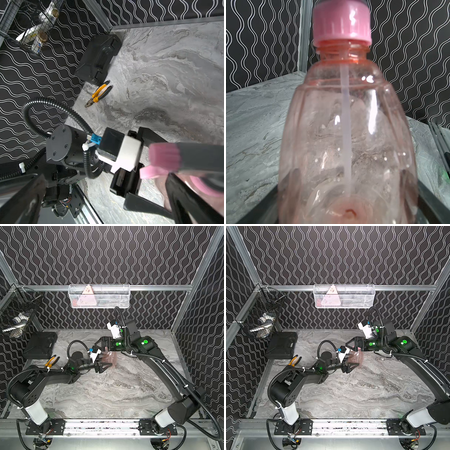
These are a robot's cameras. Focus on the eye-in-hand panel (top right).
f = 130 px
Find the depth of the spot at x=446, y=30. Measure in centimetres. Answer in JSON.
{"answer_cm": 40.1}
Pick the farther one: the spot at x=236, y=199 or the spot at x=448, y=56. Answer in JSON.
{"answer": "spot at x=448, y=56"}
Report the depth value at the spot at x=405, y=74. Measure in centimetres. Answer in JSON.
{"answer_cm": 53.0}
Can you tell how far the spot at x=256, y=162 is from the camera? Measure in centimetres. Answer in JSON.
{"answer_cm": 27.3}
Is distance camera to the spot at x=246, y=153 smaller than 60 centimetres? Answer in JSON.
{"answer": true}
